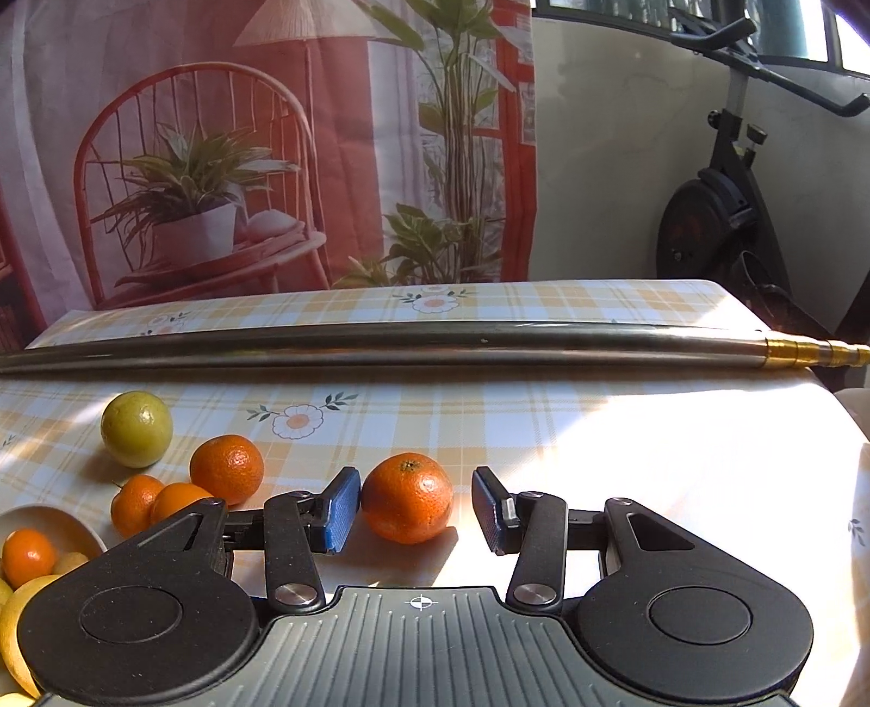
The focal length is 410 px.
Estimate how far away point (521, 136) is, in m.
0.74
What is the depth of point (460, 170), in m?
0.72
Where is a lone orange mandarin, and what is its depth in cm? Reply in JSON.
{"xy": [408, 498], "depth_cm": 15.0}
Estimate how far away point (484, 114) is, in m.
0.67
